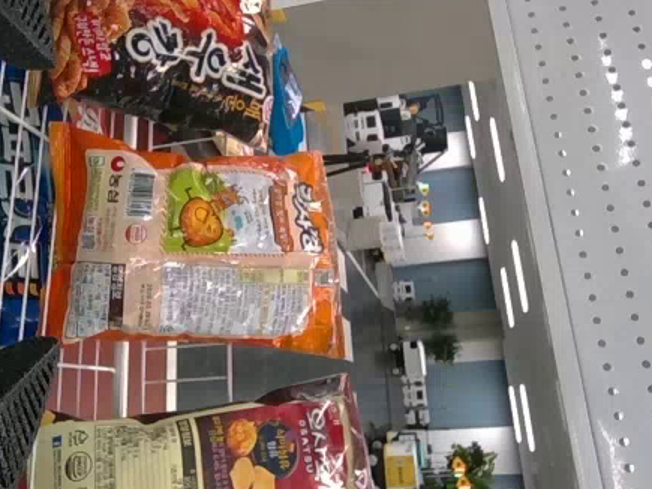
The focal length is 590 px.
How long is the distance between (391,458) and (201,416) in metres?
7.465

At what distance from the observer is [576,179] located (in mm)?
460

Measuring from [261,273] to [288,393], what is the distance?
0.096 metres

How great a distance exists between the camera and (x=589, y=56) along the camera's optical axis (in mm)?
480

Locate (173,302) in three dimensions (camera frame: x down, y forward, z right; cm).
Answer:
(4.0, 41.2, -10.7)

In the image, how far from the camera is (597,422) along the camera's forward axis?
419 millimetres

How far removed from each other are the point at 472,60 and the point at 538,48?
1984mm

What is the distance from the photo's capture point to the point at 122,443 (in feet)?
1.251

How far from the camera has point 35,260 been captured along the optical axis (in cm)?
46.1

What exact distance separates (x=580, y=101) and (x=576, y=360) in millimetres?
201

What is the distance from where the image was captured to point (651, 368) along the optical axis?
1.379 feet

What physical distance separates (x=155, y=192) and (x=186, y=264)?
0.182 feet

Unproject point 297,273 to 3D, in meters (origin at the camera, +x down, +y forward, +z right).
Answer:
(0.022, 0.454, -0.022)

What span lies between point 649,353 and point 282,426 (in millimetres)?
258

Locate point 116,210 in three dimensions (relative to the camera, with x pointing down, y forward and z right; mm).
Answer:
(-23, 401, -146)

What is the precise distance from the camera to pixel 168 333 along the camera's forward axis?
16.51 inches

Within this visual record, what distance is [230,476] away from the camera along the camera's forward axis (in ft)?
1.317

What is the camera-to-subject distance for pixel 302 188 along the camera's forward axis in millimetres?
480
